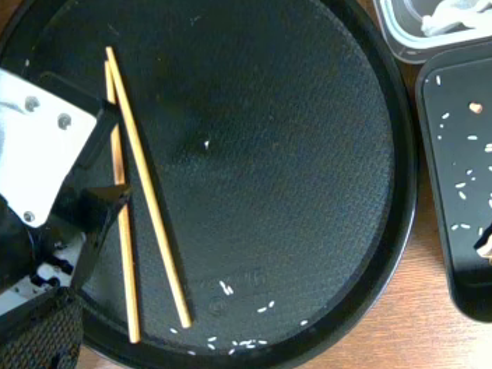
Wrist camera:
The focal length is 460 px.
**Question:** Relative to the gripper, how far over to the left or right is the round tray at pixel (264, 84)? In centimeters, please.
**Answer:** 2.4 centimeters to the left

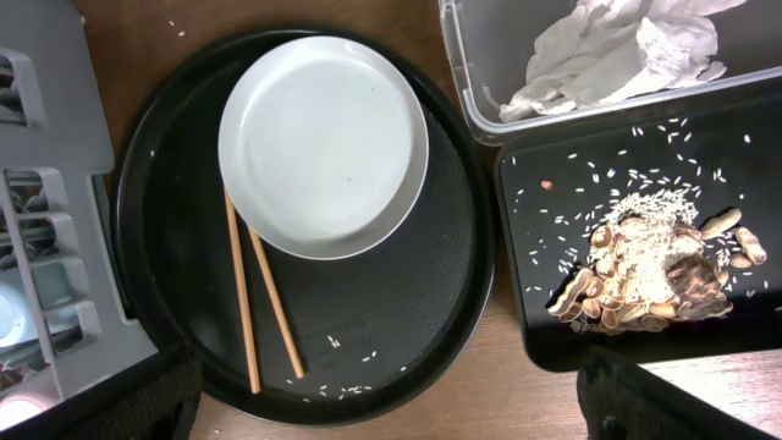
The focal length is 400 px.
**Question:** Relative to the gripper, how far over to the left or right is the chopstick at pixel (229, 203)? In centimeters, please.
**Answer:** 15.3 centimeters to the left

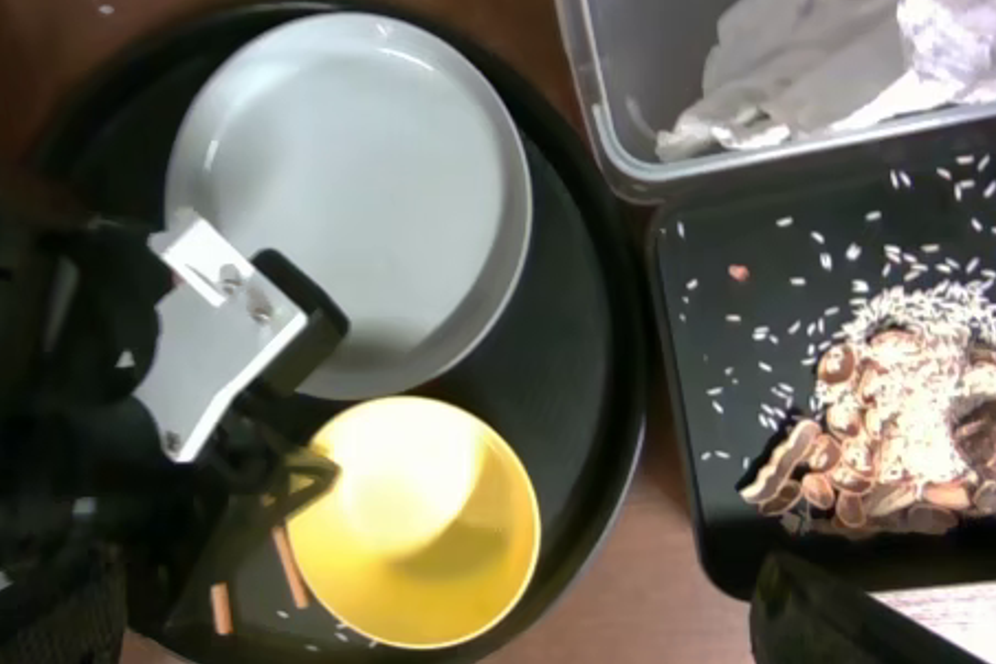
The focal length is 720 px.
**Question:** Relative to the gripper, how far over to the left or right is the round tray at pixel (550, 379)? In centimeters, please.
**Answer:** 5.7 centimeters to the right

